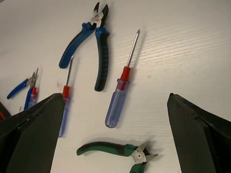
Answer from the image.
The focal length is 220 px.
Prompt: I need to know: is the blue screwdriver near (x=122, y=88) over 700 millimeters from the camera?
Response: No.

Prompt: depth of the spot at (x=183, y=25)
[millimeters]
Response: Seen from the camera, the spot at (x=183, y=25) lies at a depth of 297 millimeters.

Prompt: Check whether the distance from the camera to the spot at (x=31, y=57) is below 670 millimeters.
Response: Yes.

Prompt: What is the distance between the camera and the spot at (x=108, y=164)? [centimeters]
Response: In camera coordinates, the spot at (x=108, y=164) has a depth of 37.3 centimeters.

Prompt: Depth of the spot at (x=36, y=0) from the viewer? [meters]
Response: The estimated depth of the spot at (x=36, y=0) from the camera is 0.491 meters.

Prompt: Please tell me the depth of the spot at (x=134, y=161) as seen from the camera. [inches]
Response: The spot at (x=134, y=161) sits 13.6 inches from the camera.

